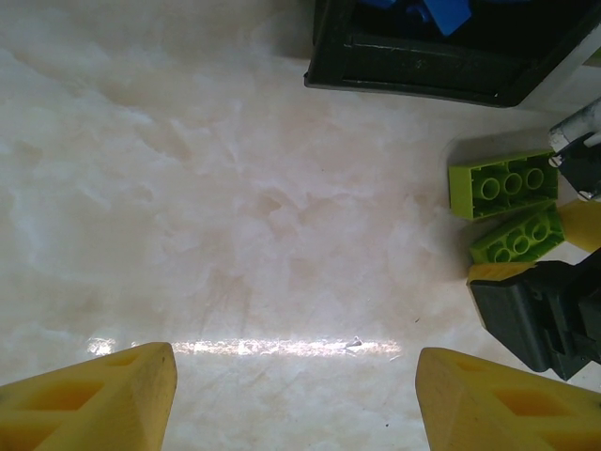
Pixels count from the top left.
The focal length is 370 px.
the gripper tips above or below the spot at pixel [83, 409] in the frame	above
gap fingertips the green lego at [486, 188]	7 in
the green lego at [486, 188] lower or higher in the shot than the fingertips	higher
